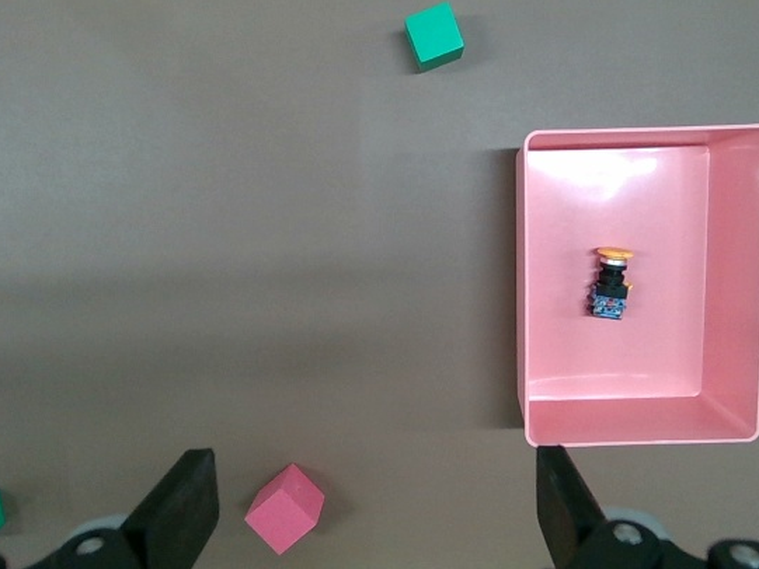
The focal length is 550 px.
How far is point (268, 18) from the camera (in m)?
0.605
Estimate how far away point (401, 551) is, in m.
0.684
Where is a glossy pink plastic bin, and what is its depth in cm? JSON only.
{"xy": [679, 195], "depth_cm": 62.1}
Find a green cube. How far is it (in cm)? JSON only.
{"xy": [432, 31], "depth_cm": 55.7}
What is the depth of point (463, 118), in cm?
61.6
